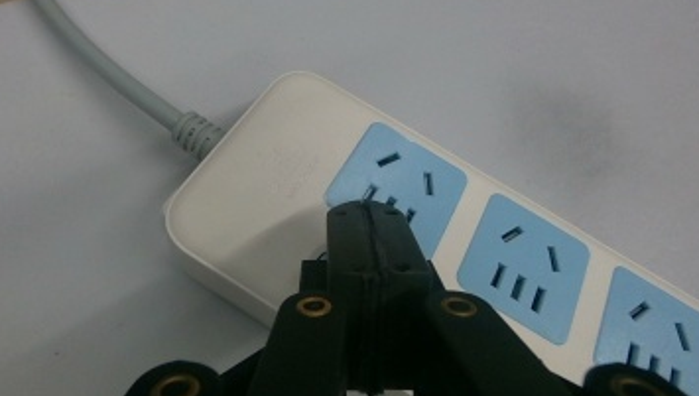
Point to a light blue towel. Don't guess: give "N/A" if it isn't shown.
N/A
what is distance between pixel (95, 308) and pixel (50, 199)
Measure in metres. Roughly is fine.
I'd say 0.04 m.
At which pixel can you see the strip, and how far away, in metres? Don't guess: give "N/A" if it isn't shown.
(300, 172), 0.12 m
